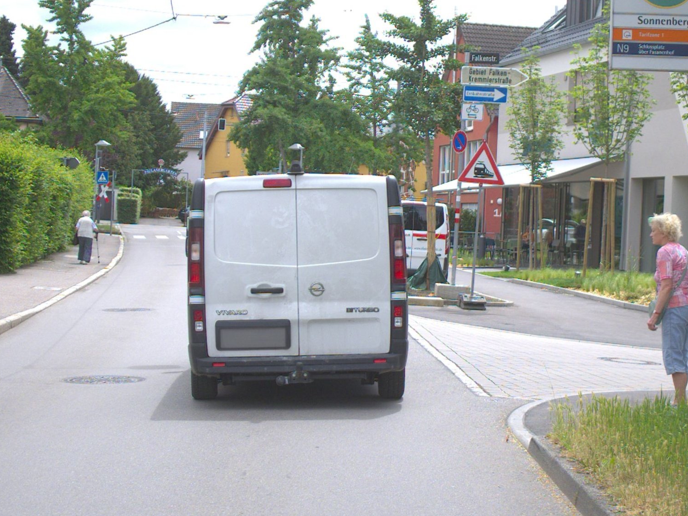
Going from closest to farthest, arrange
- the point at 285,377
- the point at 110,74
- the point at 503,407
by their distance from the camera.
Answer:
1. the point at 285,377
2. the point at 503,407
3. the point at 110,74

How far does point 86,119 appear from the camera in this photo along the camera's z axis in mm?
74789

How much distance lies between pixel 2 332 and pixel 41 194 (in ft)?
46.2

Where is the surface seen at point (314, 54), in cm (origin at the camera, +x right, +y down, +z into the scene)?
(-142, -994, 7700)

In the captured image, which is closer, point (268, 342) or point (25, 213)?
point (268, 342)

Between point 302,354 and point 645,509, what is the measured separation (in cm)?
519

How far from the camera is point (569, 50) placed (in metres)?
50.4

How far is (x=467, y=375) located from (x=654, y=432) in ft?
22.6

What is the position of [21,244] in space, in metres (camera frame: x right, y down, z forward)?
(-6.85, -0.28, 33.21)

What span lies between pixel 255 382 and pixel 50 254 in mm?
26709

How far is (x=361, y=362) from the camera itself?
12.5 m

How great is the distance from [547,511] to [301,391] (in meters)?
4.15

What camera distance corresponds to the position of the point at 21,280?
1248 inches

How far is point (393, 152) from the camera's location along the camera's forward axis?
76628 millimetres

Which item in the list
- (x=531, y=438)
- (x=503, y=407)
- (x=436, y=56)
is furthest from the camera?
(x=436, y=56)

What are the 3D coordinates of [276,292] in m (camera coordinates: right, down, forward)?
(-0.54, 0.27, 12.48)

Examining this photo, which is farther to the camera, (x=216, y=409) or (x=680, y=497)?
(x=216, y=409)

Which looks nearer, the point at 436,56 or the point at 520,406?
the point at 520,406

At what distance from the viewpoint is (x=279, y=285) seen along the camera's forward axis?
1251 centimetres

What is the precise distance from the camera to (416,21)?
31.4 m

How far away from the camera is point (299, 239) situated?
1252 cm

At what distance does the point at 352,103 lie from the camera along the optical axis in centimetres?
7629

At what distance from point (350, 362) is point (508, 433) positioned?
155cm
